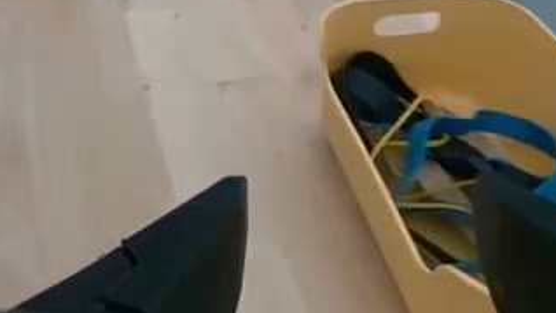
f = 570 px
I want to know how far pixel (67, 6) is from the camera. No need to be exact. Answer in a sentence.
The z-distance from the camera to pixel (67, 6) is 43 centimeters.
I want to know how far pixel (242, 98) is from the camera. No need to be exact. Answer in a sentence.
The z-distance from the camera to pixel (242, 98) is 38 centimeters.
I want to know how far pixel (6, 168) is from the camera. No need to be exact. Answer in a sentence.
The z-distance from the camera to pixel (6, 168) is 32 centimeters.
I want to know how far pixel (100, 214) is from the camera. No need to be exact. Answer in a sentence.
The z-distance from the camera to pixel (100, 214) is 31 centimeters.
I want to know how far pixel (229, 105) is from the camera. No need to be exact. Answer in a sentence.
The z-distance from the camera to pixel (229, 105) is 37 centimeters.
